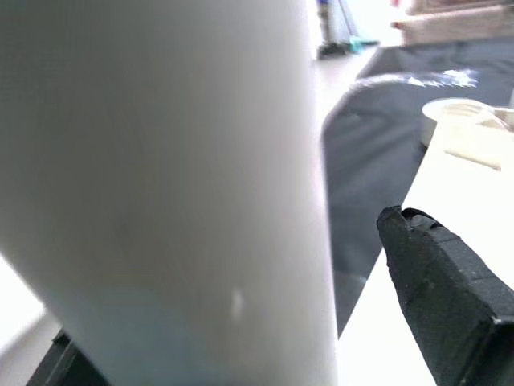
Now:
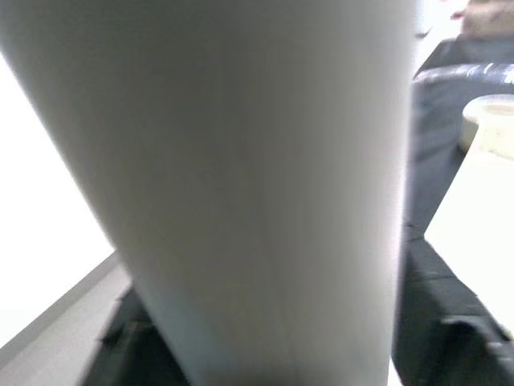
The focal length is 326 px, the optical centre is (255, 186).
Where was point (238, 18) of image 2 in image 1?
out of view
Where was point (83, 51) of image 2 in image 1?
out of view
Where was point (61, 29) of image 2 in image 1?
out of view
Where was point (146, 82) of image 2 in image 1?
out of view
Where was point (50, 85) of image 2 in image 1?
out of view
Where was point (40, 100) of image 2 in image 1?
out of view
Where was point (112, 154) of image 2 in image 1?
out of view
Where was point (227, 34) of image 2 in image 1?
out of view
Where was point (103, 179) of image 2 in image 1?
out of view
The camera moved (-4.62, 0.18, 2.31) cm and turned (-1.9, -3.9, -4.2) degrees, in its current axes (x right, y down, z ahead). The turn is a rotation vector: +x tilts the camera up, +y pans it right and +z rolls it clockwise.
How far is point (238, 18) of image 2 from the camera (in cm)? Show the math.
In image 1: out of view, so can't triangulate
Estimated depth ≈ 4.2 cm
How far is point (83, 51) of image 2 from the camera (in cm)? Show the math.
In image 1: out of view, so can't triangulate
Estimated depth ≈ 4.3 cm
